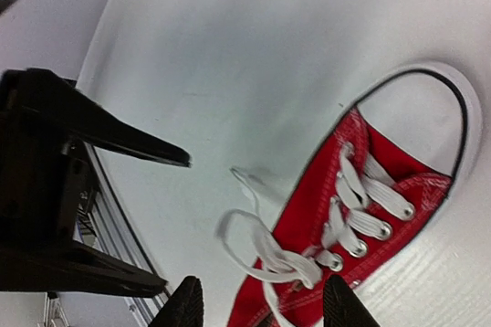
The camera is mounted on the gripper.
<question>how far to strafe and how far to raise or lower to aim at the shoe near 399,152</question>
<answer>Roughly 6.8 cm to the right and 0.9 cm up.</answer>
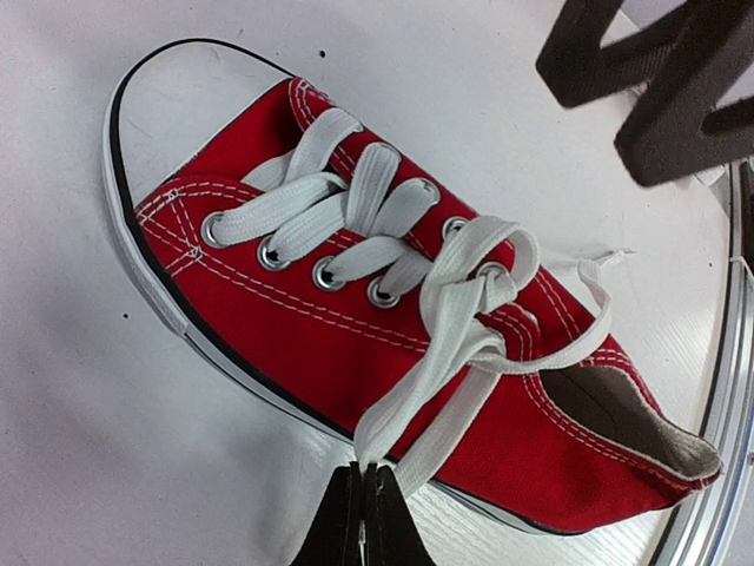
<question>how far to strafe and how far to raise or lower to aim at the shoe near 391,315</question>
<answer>Roughly 0.7 cm to the right and 2.8 cm up.</answer>
